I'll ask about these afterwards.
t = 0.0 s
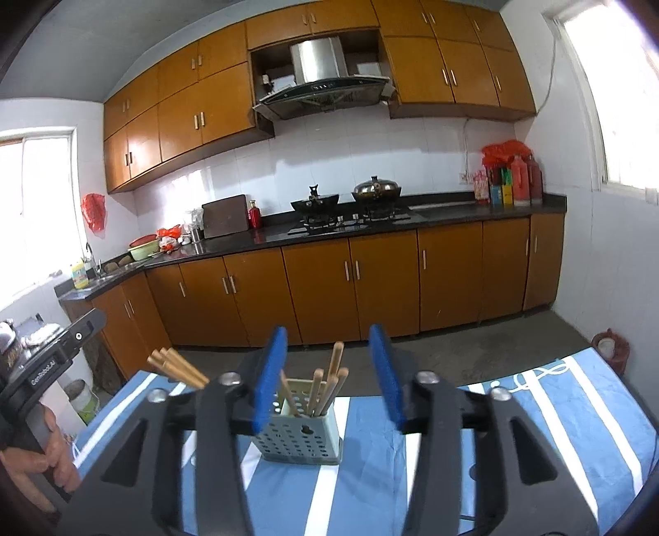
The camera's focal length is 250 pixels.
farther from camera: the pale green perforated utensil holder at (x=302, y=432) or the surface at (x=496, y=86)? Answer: surface at (x=496, y=86)
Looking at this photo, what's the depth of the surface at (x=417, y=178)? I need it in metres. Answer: 1.75
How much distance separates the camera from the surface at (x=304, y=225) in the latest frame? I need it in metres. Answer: 1.64
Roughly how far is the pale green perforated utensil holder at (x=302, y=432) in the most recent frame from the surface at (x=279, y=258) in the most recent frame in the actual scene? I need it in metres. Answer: 1.22
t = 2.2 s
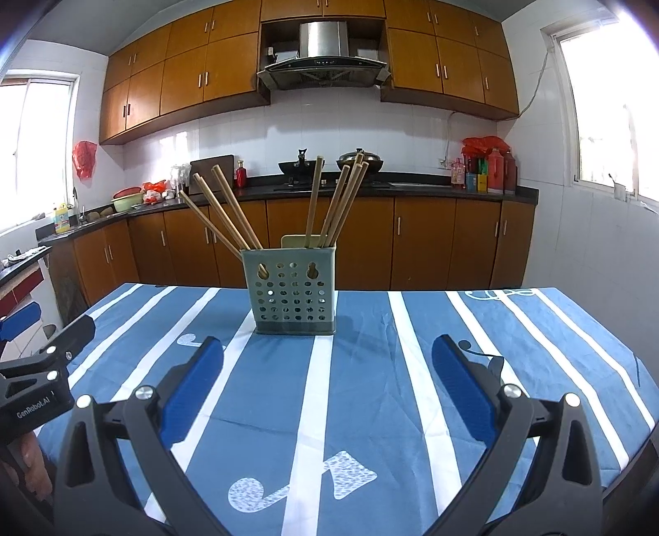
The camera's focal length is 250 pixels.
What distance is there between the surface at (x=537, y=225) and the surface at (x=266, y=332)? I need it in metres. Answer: 2.02
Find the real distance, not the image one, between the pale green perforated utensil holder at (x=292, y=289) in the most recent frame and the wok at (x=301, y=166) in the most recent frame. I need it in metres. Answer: 1.34
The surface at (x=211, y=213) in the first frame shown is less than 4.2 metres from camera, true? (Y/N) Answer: Y
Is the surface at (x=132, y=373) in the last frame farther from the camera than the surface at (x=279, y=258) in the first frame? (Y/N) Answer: N
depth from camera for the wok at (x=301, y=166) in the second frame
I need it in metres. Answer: 1.51
